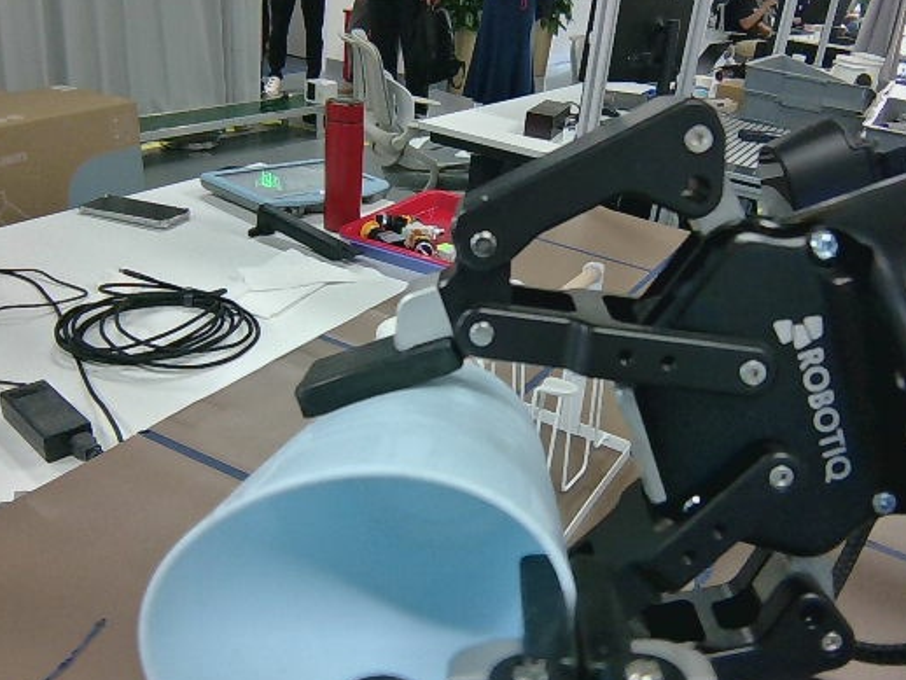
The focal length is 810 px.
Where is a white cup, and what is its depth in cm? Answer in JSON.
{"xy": [361, 558], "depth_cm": 19.6}
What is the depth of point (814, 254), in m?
0.17
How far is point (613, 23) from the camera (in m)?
1.34
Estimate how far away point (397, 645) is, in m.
0.19
